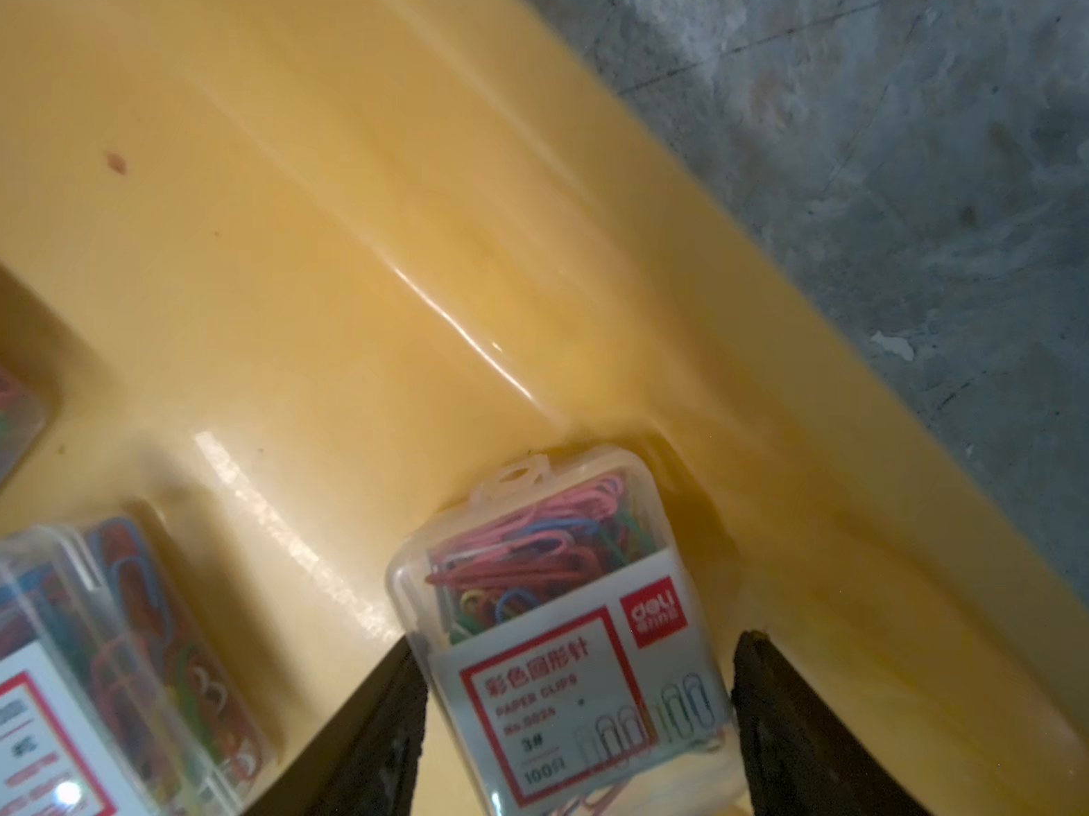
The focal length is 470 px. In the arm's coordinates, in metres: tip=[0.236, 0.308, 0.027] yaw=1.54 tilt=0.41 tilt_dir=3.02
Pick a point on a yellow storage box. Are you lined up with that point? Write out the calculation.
Yellow storage box: pixel (328, 236)
Spot straight below the gripper: (575, 663)
Offset right in the picture ~ -0.055 m
Offset up in the picture ~ 0.081 m
Picture right, in the arm's axes = (cos(yaw), sin(yaw)) = (cos(1.54), sin(1.54)) = (0.031, 1.000)
Picture up, in the arm's axes = (-sin(yaw), cos(yaw)) = (-1.000, 0.031)
Move = offset right * picture right + offset up * picture up = -0.055 * (0.031, 1.000) + 0.081 * (-1.000, 0.031) = (-0.083, -0.052) m
Target = tip + move = (0.236, 0.308) + (-0.083, -0.052) = (0.153, 0.256) m
Length of the move = sqrt((-0.083)**2 + (-0.052)**2) = 0.098 m
Lined up (within 0.02 m)? 0.098 >= 0.02, so no
